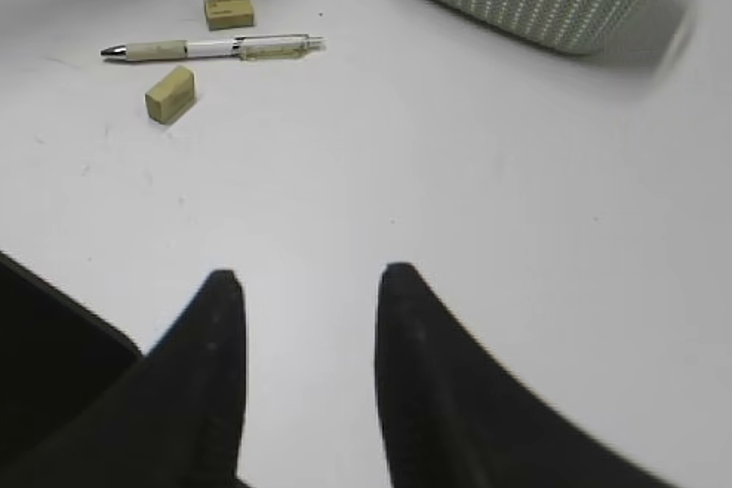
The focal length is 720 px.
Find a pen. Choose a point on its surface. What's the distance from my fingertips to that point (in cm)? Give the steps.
Where the fingertips would meet: at (315, 325), depth ≈ 12.1 cm
Pen: at (280, 45), depth ≈ 48.8 cm
Forward = object depth − fingertip depth = 48.8 − 12.1 = 36.7 cm
Right of the fingertips ≈ -2.7 cm
Down from the fingertips ≈ -11.1 cm
Distance = √(forward² + right² + down²) = √(36.7² + (-2.7)² + (-11.1)²) = 38.4 cm
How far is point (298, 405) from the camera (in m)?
0.34
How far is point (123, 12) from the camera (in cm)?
50.3
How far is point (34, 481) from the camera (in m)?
0.07
